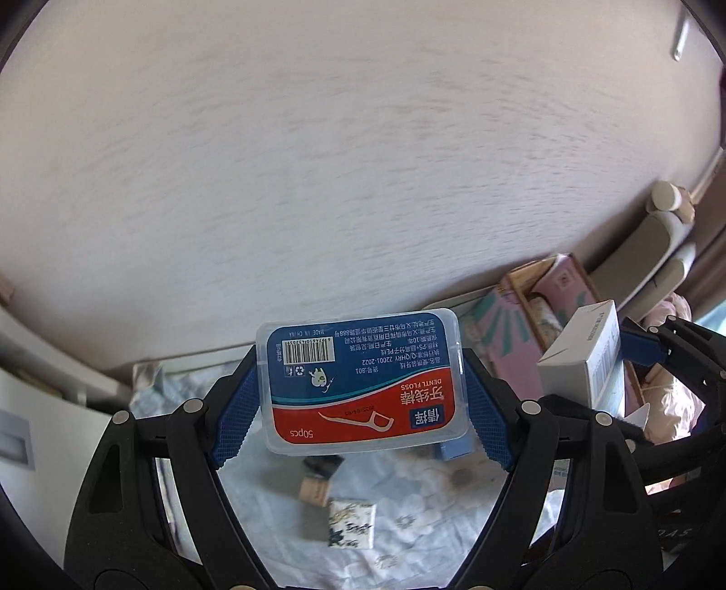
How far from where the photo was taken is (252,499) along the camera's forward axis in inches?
8.15

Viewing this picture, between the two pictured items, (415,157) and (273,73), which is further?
(415,157)

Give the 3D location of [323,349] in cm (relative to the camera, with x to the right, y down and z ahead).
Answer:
(-1.4, 2.1, 9.6)

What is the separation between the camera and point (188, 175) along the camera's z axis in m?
0.108

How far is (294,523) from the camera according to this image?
0.199m

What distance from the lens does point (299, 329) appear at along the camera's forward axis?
0.322 ft

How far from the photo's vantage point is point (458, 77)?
9.7 centimetres

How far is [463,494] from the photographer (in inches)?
8.89

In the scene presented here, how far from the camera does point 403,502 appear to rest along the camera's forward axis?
22.2 cm

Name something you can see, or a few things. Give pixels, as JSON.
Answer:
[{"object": "clear floss box", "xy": [363, 381]}]

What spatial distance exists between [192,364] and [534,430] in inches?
11.99

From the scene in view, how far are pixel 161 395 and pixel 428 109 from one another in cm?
34.2

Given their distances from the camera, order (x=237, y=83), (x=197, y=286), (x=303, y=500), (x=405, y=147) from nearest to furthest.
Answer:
(x=237, y=83), (x=405, y=147), (x=197, y=286), (x=303, y=500)

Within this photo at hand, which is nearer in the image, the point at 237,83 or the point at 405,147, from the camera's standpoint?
the point at 237,83

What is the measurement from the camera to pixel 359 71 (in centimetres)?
9.0

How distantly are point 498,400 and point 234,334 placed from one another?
23.3 cm

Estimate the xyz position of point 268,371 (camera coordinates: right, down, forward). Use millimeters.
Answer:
(-34, 30, 95)
